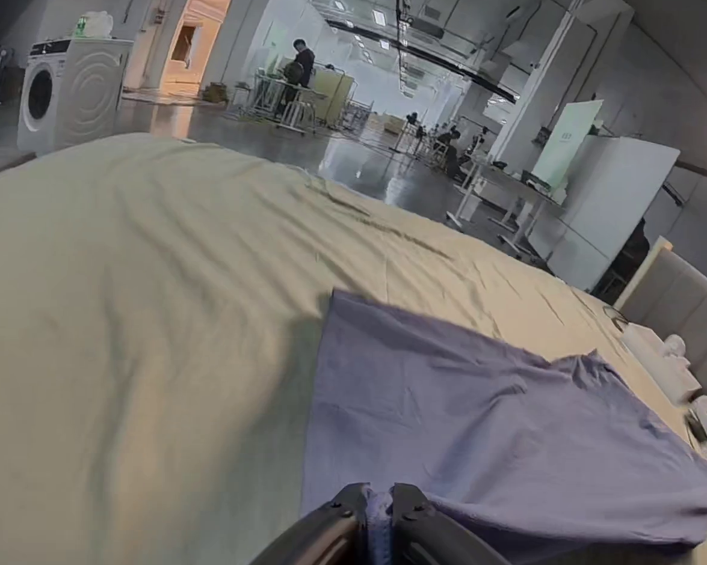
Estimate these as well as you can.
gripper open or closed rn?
It's closed on a bit of fabric.

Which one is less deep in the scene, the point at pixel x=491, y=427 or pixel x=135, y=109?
The point at pixel x=491, y=427

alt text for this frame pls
Gripper holding a purplish cloth over a bed-like surface covered with a pale sheet.

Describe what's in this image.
A dark gripper holds the edge of a purple-grey cloth lying on a pale yellow-green sheet, with a large workshop-like room, a white washing machine and tables in the background.

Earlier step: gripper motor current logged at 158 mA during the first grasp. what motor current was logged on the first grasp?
It was logged at 158 mA.

